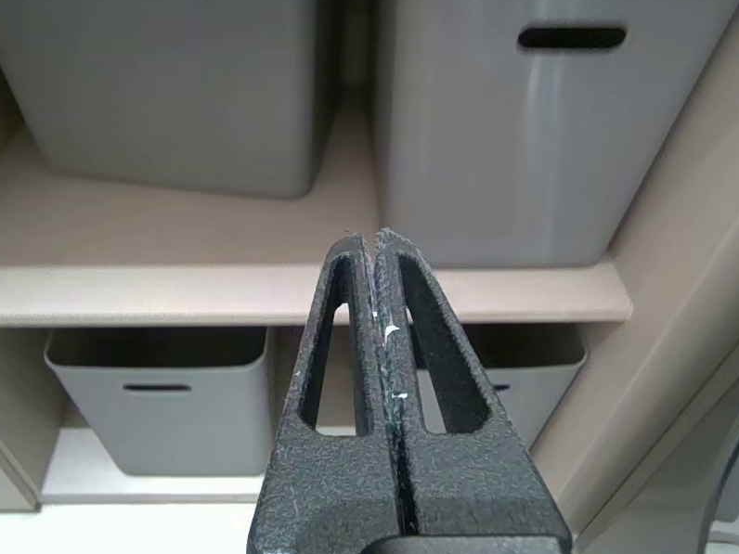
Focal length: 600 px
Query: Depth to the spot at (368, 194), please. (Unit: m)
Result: 0.720 metres.
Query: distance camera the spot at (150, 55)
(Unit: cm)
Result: 56.3 centimetres.
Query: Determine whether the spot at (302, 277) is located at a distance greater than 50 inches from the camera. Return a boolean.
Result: False
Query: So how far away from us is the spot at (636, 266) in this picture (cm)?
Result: 62.1 centimetres.
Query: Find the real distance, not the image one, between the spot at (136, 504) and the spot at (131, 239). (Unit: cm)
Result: 45.7 centimetres.
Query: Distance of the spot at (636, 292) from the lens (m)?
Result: 0.626 metres.
